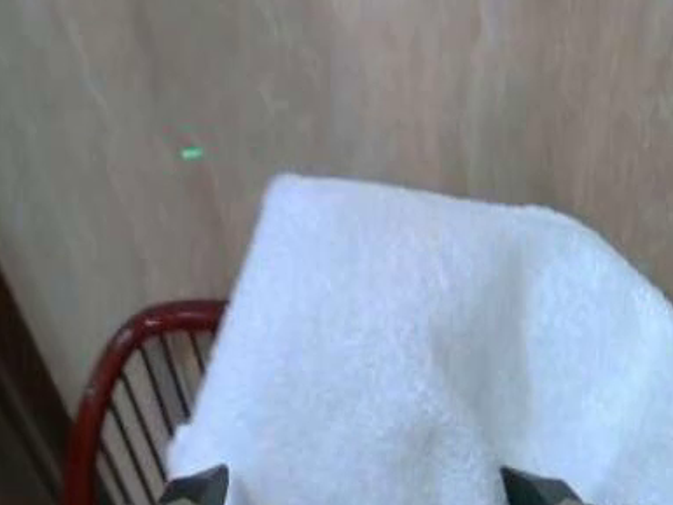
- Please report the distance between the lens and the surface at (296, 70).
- 32.4 cm
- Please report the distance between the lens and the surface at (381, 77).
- 32.5 cm
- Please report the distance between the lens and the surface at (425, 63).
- 32.1 cm
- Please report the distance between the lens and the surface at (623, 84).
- 32.6 cm
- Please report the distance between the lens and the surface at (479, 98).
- 33.0 cm
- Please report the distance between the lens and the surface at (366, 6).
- 30.8 cm
